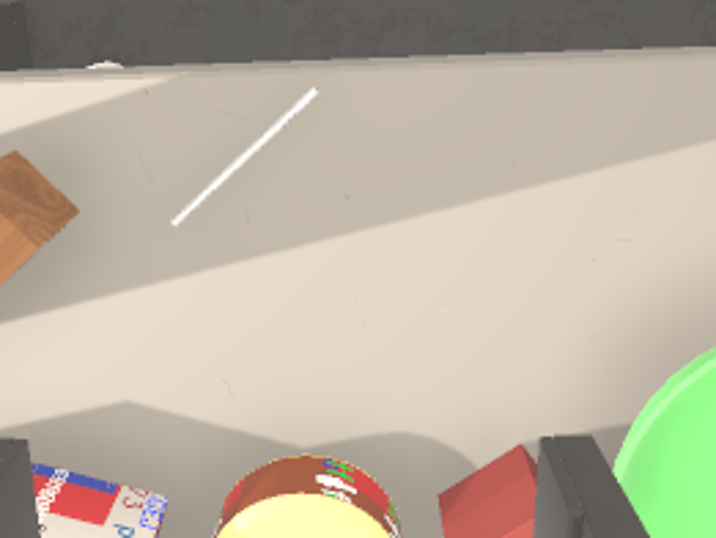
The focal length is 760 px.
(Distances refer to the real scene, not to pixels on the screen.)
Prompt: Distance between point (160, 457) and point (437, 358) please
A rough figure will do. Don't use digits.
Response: Thirteen centimetres.

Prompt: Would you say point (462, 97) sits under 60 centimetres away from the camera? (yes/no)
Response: Yes.

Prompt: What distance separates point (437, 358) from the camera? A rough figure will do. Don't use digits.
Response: Thirty-four centimetres.

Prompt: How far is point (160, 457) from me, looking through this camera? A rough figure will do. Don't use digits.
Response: Thirty-six centimetres.

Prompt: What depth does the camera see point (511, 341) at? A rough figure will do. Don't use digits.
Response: Thirty-four centimetres.

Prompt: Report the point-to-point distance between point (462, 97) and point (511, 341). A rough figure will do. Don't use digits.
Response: Eleven centimetres.

